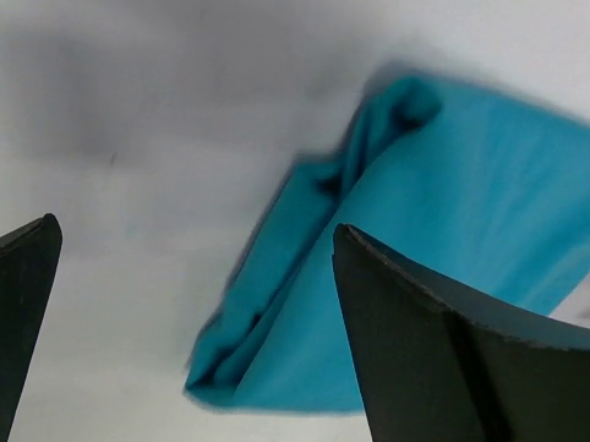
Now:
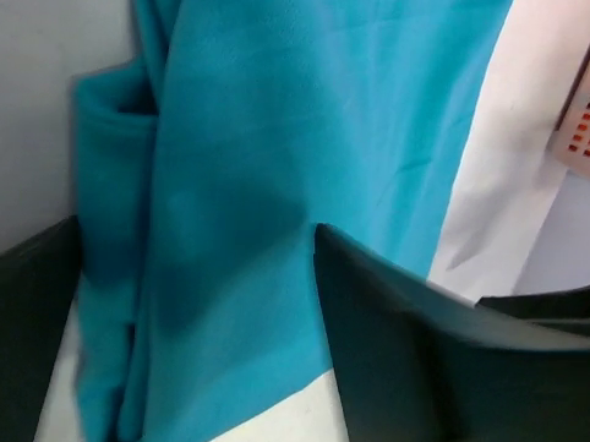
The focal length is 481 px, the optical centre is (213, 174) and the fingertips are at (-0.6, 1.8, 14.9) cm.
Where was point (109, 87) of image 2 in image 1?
[315, 173]
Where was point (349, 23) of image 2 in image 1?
[493, 183]
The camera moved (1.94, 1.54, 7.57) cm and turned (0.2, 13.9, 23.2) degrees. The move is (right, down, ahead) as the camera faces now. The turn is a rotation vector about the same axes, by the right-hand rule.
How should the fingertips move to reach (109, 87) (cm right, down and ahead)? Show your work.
In image 1: (315, 173)
Lens distortion: small
Without the rotation = (315, 173) rotated by (-0.2, -13.9, -23.2) degrees = (192, 158)
Disparity in x = 192 − 109 = 83 px
Pixels from centre = 192 − 213 = -21 px
Depth = (focal length × move right − pixels from centre × move ahead) ÷ disparity = (481 × 1.94 − (-21) × 7.57) ÷ 83 = (933.14 − (-158.97)) ÷ 83 = 1092.11 ÷ 83 = 13.2 cm
Right of the camera = (x − centre x) × depth ÷ focal length = (109 − 213) × 13.2 ÷ 481 = -2.9 cm
Down from the camera = (y − centre y) × depth ÷ focal length = (87 − 174) × 13.2 ÷ 481 = -2.4 cm
From the fingertips = (right, down, depth) − fingertips = (-2.9, -2.4, 13.2) − (-0.6, 1.8, 14.9) = (-2.3, -4.2, -1.7) cm
Between the fingers? no
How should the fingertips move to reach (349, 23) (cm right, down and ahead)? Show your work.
In image 1: (493, 183)
Lens distortion: small
Without the rotation = (493, 183) rotated by (-0.2, -13.9, -23.2) degrees = (340, 105)
Disparity in y = 105 − 23 = 82 px
Pixels from centre = 105 − 174 = -69 px
Depth = (focal length × move down − pixels from centre × move ahead) ÷ disparity = (481 × 1.54 − (-69) × 7.57) ÷ 82 = (740.74 − (-522.33)) ÷ 82 = 1263.07 ÷ 82 = 15.4 cm
Right of the camera = (x − centre x) × depth ÷ focal length = (349 − 213) × 15.4 ÷ 481 = 4.4 cm
Down from the camera = (y − centre y) × depth ÷ focal length = (23 − 174) × 15.4 ÷ 481 = -4.8 cm
From the fingertips = (right, down, depth) − fingertips = (4.4, -4.8, 15.4) − (-0.6, 1.8, 14.9) = (5.0, -6.6, 0.5) cm
Between the fingers? no
